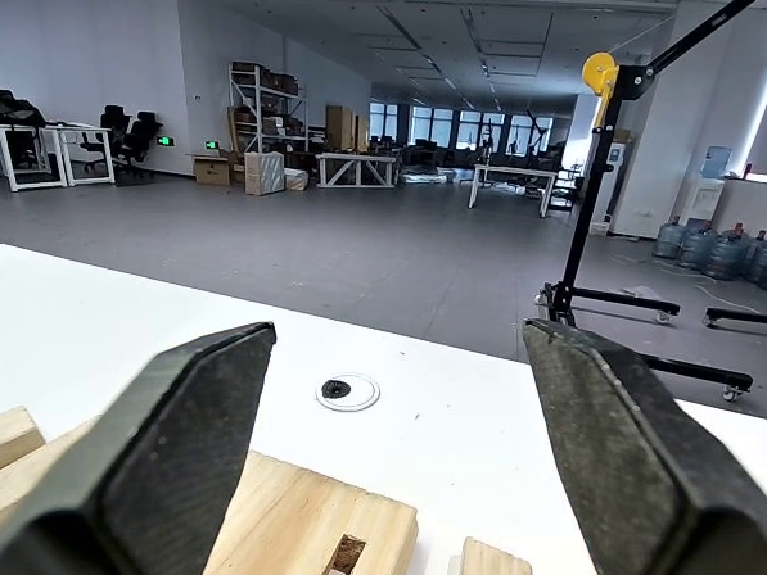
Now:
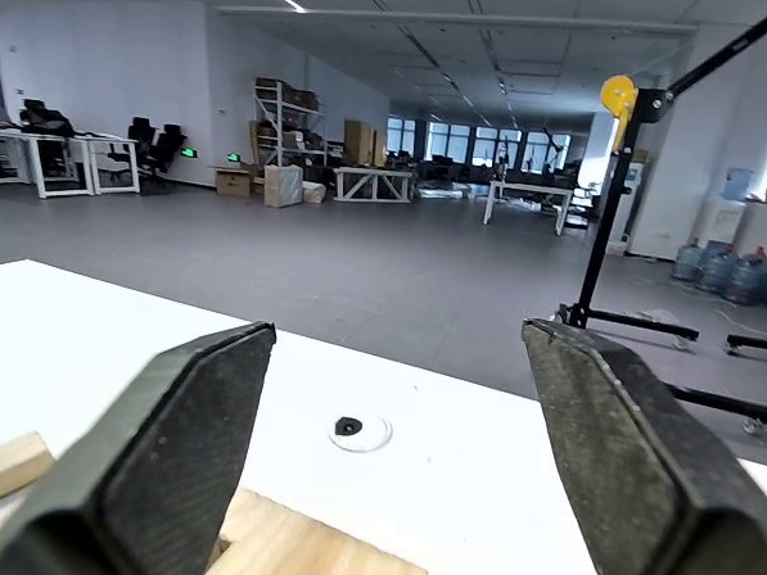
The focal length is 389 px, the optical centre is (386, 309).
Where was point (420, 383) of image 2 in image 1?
[407, 348]
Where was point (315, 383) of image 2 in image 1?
[302, 351]
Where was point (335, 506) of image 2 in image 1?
[325, 460]
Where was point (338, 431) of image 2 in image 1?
[326, 394]
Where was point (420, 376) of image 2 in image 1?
[407, 342]
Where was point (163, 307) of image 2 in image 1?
[144, 285]
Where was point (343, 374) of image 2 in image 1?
[330, 342]
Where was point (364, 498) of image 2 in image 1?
[353, 452]
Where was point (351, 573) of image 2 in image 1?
[340, 513]
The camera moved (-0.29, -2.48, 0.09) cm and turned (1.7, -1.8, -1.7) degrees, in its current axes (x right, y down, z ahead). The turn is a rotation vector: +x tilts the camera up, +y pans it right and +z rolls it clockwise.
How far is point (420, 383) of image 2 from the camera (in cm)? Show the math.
In image 1: (407, 348)
Lens distortion: small
With the camera's turn undone = (407, 348) rotated by (-1.7, 1.8, 1.7) degrees = (418, 361)
Parallax in y = 361 − 383 = -22 px
Pixels from centre = 361 − 309 = 52 px
Depth = (focal length × move down − pixels from centre × move ahead) ÷ parallax = (389 × (-2.48) − 52 × 0.09) ÷ (-22) = (-964.72 − 4.68) ÷ (-22) = -969.4 ÷ (-22) = 44.1 cm
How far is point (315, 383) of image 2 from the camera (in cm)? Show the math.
In image 1: (302, 351)
Lens distortion: small
With the camera's turn undone = (302, 351) rotated by (-1.7, 1.8, 1.7) degrees = (313, 360)
Parallax in y = 360 − 383 = -23 px
Pixels from centre = 360 − 309 = 51 px
Depth = (focal length × move down − pixels from centre × move ahead) ÷ parallax = (389 × (-2.48) − 51 × 0.09) ÷ (-23) = (-964.72 − 4.59) ÷ (-23) = -969.31 ÷ (-23) = 42.1 cm
